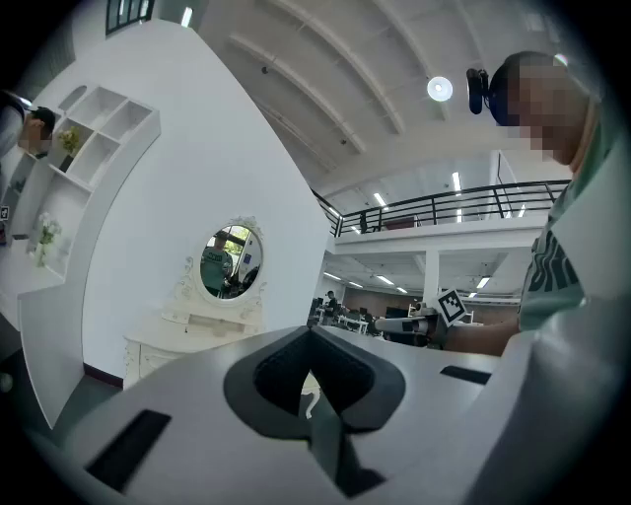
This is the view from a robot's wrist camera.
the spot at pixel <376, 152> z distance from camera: 4.26 m.
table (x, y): <187, 339>
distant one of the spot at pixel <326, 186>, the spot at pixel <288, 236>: The spot at pixel <326, 186>.
